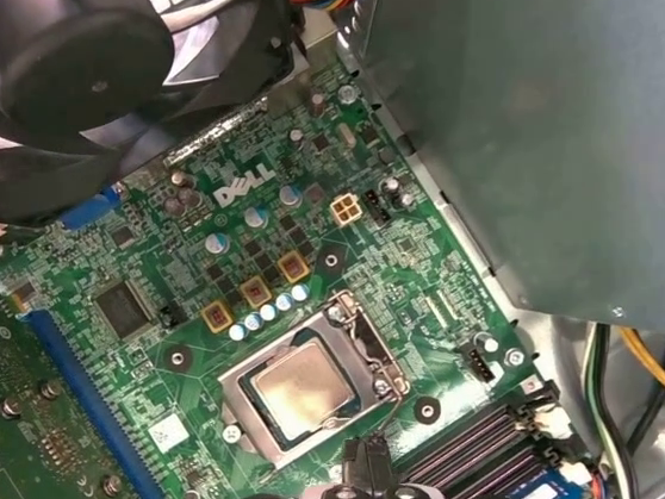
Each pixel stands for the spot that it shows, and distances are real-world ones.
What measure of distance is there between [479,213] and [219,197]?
10.7 cm

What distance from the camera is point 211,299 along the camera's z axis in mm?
196

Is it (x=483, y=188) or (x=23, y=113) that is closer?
(x=23, y=113)

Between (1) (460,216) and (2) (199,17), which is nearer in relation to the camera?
(2) (199,17)

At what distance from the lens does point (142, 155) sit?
0.478ft

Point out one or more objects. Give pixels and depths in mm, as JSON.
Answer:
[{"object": "dark metal-framed socket", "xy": [364, 341], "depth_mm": 195}, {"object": "green motherboard", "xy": [429, 272], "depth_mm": 201}]

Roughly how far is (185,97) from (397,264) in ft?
0.348

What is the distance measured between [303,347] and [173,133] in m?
0.095

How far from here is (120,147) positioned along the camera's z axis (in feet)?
0.468

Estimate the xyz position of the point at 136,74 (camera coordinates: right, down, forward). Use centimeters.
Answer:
(-4.4, -3.9, 10.5)

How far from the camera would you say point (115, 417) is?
0.624ft

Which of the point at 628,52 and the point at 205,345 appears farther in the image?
the point at 205,345

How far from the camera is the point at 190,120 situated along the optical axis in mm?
147

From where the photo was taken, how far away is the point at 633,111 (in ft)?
0.295

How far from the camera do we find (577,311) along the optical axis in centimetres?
15.8

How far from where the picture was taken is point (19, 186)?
12.6 centimetres

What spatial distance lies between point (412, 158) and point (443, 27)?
0.081 m

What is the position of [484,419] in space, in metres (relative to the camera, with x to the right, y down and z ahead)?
(0.064, 0.072, 0.195)
